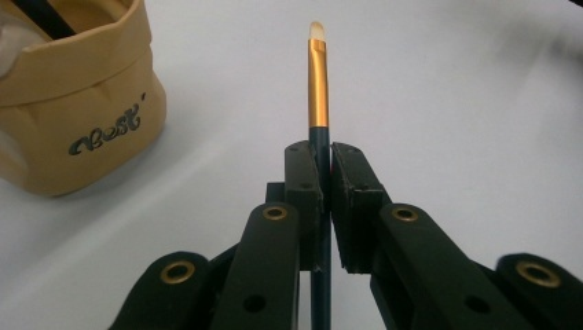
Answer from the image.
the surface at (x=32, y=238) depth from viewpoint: 13 cm
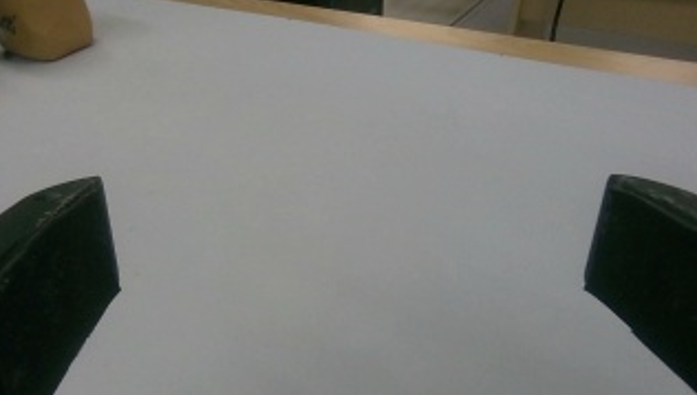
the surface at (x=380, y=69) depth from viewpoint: 37 cm
